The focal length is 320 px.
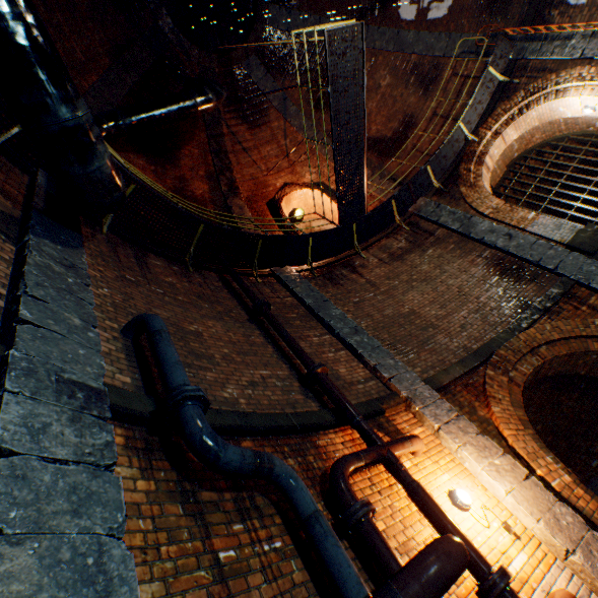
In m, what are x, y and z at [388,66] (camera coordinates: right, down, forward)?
(3.45, -8.98, 12.36)

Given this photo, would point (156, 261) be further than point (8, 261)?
Yes

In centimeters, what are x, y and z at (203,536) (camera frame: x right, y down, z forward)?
(-66, 166, 230)

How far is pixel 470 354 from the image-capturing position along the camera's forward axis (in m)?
6.89

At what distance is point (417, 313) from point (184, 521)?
7.11 m

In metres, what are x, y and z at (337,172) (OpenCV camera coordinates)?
(1.05, -3.44, 8.72)

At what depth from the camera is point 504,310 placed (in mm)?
7783

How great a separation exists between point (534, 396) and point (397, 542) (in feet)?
25.5

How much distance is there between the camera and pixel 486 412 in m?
5.87

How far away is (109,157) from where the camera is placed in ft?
12.0

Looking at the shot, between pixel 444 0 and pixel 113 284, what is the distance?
13937 mm

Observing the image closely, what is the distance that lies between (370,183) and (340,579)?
10.8 metres

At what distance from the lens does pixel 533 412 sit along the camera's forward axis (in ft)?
30.9

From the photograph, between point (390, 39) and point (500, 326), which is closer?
point (500, 326)

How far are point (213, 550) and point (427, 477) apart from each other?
3339mm

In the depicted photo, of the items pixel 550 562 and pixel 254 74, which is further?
pixel 254 74

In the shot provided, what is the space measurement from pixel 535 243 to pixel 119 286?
9.50 m

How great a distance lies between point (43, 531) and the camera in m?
1.42

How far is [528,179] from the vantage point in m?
13.5

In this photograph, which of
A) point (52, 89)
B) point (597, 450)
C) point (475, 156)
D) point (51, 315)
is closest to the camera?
point (51, 315)

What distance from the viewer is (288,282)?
8.59 meters

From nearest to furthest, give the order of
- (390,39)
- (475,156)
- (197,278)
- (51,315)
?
(51,315) < (197,278) < (475,156) < (390,39)

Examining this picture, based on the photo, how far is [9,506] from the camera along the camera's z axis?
4.56 ft
